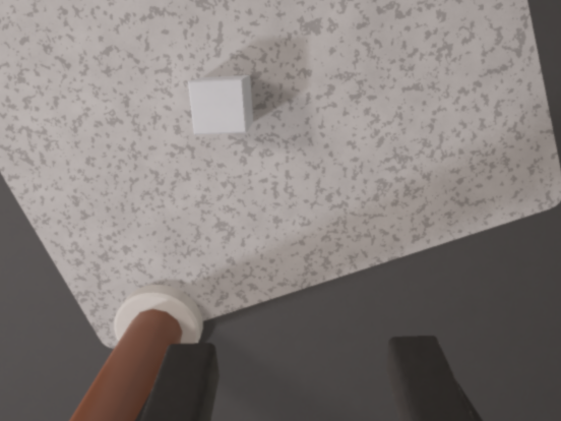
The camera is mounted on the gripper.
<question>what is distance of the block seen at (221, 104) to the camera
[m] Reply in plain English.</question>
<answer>I'd say 0.363 meters.</answer>
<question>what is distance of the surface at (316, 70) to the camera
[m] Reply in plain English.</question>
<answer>I'd say 0.406 meters.</answer>
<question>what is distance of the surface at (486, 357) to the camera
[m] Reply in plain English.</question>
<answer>I'd say 0.497 meters.</answer>
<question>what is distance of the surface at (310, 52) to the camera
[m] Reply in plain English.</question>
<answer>I'd say 0.401 meters.</answer>
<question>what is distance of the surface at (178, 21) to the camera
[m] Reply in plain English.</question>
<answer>I'd say 0.398 meters.</answer>
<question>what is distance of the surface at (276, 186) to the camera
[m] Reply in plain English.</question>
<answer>I'd say 0.443 meters.</answer>
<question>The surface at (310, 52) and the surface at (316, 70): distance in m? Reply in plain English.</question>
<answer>0.016 meters or so.</answer>
